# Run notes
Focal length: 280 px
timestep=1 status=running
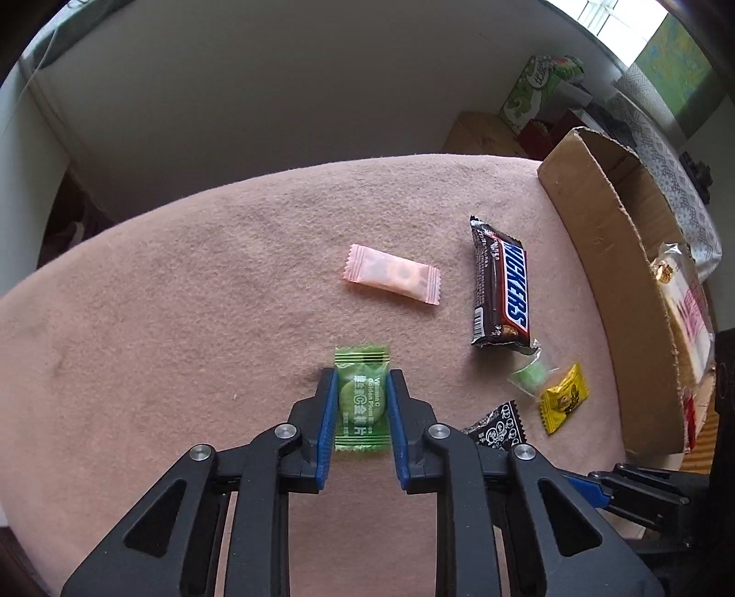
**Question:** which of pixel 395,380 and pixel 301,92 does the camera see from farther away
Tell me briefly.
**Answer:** The farther one is pixel 301,92.

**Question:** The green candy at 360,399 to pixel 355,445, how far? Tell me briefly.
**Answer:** Estimated: 2.0 centimetres.

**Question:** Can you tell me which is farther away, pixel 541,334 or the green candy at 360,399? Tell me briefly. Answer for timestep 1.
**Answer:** Looks like pixel 541,334.

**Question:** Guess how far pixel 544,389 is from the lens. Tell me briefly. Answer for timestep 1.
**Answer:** Maybe 13.3 centimetres.

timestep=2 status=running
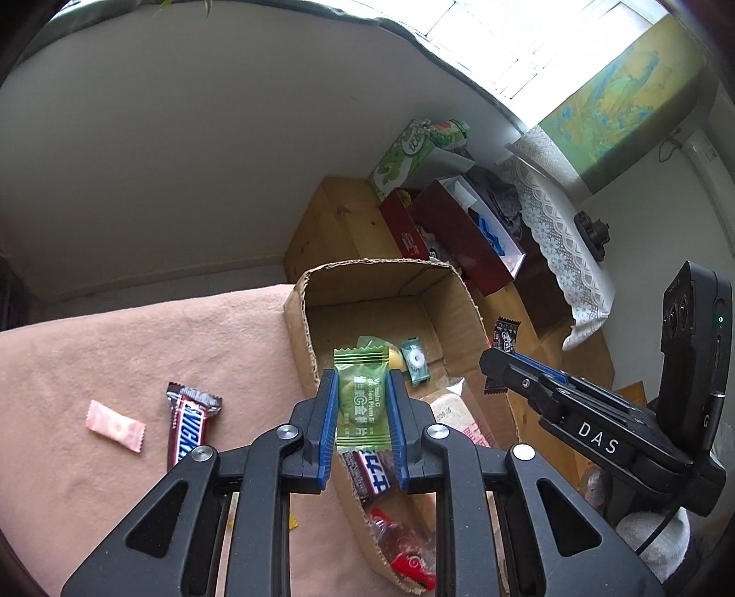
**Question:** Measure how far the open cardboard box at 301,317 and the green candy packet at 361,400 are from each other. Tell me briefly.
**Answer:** They're about 8.1 centimetres apart.

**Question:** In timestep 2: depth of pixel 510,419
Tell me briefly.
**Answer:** Roughly 23.0 centimetres from the viewpoint.

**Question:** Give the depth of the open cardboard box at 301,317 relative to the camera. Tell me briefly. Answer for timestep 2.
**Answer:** Roughly 17.7 centimetres from the viewpoint.

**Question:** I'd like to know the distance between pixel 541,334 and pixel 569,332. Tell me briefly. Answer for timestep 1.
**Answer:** About 2.8 centimetres, straight-line.

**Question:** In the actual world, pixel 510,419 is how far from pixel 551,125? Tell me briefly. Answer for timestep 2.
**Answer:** Estimated: 99.4 centimetres.

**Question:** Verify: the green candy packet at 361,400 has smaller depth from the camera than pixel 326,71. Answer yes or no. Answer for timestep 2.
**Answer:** yes

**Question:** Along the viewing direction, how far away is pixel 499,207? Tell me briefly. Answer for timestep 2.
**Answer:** 79.5 centimetres.

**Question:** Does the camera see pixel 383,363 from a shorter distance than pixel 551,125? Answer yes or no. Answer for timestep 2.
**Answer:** yes

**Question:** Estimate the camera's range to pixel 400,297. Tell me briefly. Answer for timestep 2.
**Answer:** I'd say 30.0 centimetres.

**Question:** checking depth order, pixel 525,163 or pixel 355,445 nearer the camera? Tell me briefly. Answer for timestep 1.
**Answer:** The nearer one is pixel 355,445.

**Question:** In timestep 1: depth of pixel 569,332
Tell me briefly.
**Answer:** Its depth is about 14.9 centimetres.

